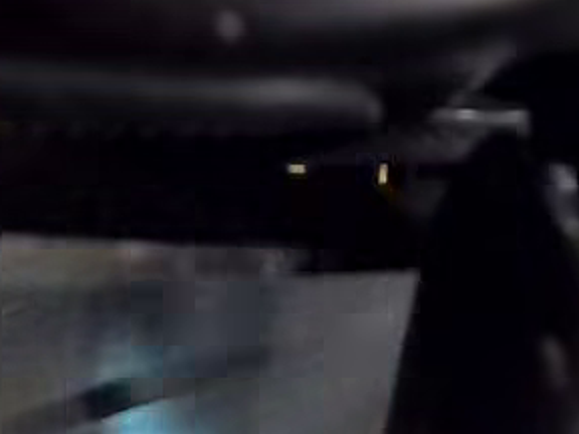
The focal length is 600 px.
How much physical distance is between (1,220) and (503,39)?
0.07 metres

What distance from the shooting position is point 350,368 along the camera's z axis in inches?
4.34

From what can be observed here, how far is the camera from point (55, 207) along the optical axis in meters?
0.08

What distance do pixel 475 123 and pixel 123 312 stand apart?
0.183 ft

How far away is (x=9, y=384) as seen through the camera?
0.270 ft

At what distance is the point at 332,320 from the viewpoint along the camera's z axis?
0.11m

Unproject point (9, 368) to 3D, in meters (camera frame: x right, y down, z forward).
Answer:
(-0.039, 0.021, 0.082)

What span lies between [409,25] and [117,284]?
57mm

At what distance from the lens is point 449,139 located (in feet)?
0.21

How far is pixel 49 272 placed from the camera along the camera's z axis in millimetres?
83

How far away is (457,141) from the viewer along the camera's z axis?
2.56 inches

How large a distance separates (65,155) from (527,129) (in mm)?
59

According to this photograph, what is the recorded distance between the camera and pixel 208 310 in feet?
0.31

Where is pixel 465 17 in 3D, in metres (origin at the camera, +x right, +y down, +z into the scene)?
(0.014, -0.016, 0.049)

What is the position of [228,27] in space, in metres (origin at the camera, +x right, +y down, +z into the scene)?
(-0.005, -0.015, 0.050)

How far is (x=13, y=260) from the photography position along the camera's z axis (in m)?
0.08

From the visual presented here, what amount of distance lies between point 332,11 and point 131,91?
0.02 m
